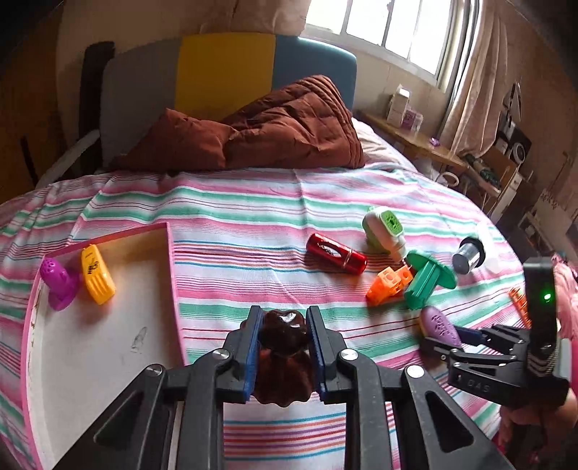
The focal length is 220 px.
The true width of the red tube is 2.5 centimetres.
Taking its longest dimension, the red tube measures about 7.3 centimetres.
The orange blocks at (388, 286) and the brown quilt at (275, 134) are 30.7 centimetres apart.
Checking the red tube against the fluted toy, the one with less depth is the fluted toy.
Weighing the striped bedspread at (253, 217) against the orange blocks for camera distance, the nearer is the orange blocks.
